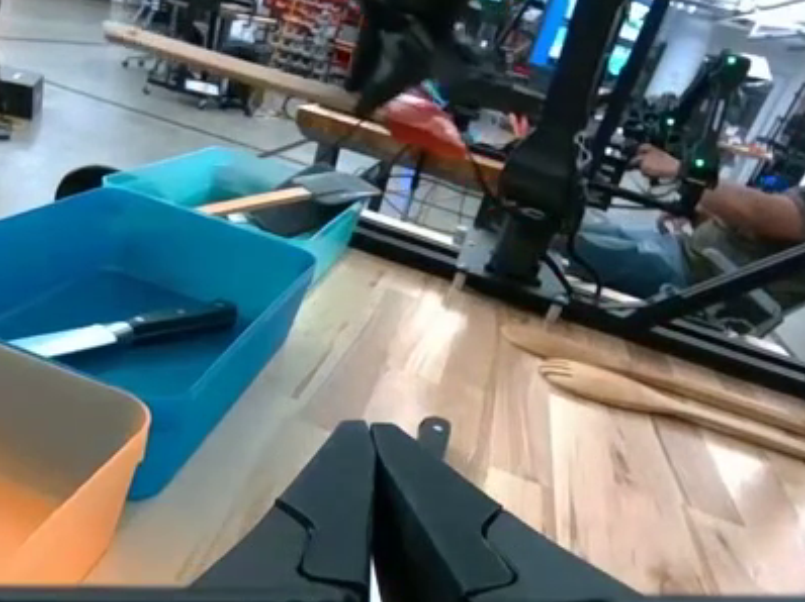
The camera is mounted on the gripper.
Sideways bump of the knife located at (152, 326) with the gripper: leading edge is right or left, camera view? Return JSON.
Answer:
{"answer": "left"}
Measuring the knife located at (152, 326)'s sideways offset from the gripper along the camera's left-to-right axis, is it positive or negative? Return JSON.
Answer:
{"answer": "negative"}
